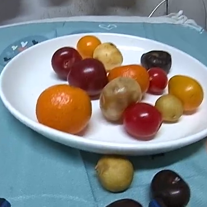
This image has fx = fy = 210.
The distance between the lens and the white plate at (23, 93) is 22 centimeters.
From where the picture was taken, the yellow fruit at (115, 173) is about 14 centimeters away.
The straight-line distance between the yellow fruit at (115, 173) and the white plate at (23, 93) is 14 centimeters.
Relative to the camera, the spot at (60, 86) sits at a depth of 17 centimeters.
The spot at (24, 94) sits 22 centimeters from the camera.
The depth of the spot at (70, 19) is 53 centimeters.
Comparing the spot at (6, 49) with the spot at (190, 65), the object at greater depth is the spot at (6, 49).
